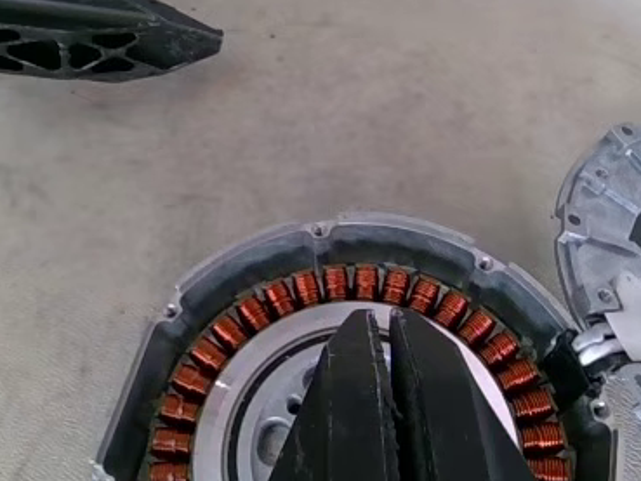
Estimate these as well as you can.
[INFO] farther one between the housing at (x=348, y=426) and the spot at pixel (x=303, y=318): the spot at pixel (x=303, y=318)
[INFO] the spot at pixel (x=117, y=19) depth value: 15.5 centimetres
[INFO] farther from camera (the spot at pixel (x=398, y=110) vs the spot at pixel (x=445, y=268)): the spot at pixel (x=398, y=110)
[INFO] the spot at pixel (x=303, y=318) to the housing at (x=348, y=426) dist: 6.0 centimetres
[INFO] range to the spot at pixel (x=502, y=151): 18.0 centimetres
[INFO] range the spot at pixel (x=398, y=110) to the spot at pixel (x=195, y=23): 5.9 centimetres
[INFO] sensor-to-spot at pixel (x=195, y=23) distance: 16.7 centimetres
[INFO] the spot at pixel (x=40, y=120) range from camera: 18.7 centimetres
